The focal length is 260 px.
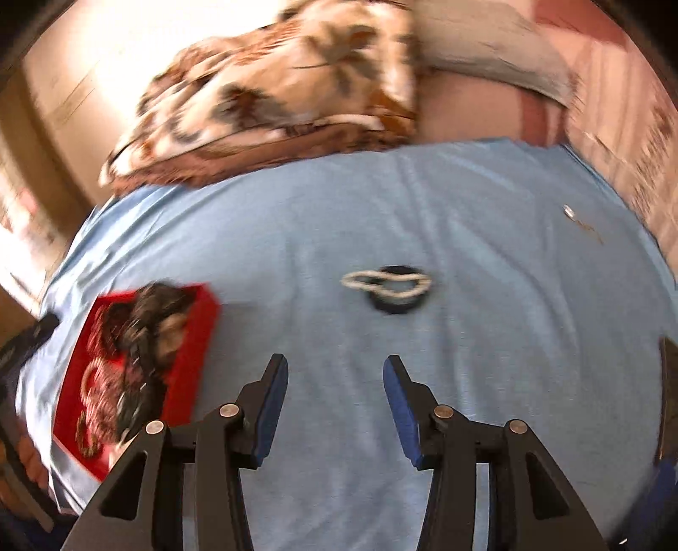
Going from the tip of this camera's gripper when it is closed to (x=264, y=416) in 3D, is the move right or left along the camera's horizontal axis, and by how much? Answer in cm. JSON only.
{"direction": "left", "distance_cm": 2.3}

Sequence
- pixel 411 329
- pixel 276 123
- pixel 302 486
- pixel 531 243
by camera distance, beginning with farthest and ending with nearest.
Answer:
pixel 276 123 > pixel 531 243 > pixel 411 329 > pixel 302 486

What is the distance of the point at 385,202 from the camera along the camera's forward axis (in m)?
0.32

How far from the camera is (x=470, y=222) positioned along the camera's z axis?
271 millimetres

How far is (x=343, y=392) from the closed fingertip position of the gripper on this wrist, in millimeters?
77

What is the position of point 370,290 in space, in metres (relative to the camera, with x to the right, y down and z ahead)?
(0.032, -0.001, 0.238)

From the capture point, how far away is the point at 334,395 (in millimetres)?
193

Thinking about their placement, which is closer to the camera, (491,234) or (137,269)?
(491,234)

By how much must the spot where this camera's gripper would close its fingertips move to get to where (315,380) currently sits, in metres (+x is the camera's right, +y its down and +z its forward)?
(-0.017, 0.036, 0.073)

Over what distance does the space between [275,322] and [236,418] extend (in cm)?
17.6

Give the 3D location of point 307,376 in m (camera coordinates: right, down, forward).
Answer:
(-0.022, 0.070, 0.206)

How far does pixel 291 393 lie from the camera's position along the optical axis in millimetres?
199

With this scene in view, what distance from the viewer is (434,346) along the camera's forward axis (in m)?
0.20

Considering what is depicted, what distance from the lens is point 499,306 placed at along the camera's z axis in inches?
8.15

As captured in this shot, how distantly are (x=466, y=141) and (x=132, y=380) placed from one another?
636 millimetres

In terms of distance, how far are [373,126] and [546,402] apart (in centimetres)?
47.3

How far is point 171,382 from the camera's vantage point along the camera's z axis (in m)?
0.18

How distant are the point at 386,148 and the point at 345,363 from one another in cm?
39.1

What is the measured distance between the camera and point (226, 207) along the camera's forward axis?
383 mm

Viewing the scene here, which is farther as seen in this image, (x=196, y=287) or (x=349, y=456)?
(x=196, y=287)

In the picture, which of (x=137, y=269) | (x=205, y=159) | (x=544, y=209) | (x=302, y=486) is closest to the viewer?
(x=302, y=486)

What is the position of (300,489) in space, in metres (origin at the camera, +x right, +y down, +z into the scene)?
(-0.025, 0.144, 0.148)

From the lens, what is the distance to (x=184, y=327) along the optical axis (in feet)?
0.72

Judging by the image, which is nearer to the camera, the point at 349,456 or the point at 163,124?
the point at 349,456

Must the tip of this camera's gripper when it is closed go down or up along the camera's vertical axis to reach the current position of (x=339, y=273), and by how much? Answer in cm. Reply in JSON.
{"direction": "up", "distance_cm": 5.5}

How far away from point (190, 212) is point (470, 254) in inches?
17.51

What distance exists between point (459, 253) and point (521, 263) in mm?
74
